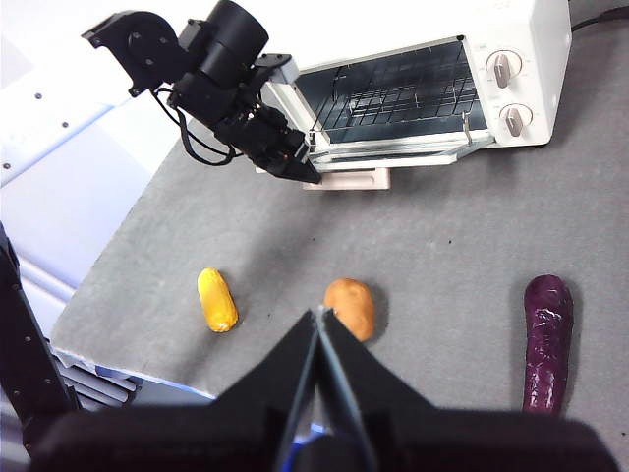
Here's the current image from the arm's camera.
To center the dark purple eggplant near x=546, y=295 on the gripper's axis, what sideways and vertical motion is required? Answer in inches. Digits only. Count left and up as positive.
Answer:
[-8.6, -5.5]
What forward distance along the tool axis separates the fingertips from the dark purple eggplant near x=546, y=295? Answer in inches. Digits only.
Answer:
10.4
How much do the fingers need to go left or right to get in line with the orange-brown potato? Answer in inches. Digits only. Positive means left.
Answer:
-1.3
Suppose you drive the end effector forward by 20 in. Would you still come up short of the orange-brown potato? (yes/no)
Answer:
no
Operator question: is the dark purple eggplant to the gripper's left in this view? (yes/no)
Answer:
no
